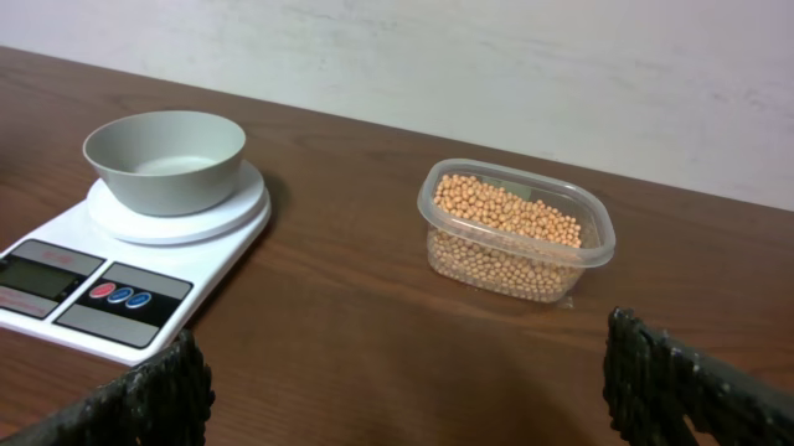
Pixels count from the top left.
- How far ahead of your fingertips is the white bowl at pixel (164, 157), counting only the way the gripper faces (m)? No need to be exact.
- Approximately 0.30 meters.
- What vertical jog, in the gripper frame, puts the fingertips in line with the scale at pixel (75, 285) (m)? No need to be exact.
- It's 0.09 meters down in the gripper's frame.
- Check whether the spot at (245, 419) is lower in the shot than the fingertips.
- Yes.
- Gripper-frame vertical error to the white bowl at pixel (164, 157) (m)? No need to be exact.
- Shift 0.03 meters down.
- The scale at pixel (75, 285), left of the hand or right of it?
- Pretty sure it's left.
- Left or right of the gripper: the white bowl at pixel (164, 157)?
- Left, that's it.
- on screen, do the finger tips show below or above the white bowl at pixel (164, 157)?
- The finger tips appear below the white bowl at pixel (164, 157) in the image.
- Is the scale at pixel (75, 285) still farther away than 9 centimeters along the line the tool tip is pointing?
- Yes.
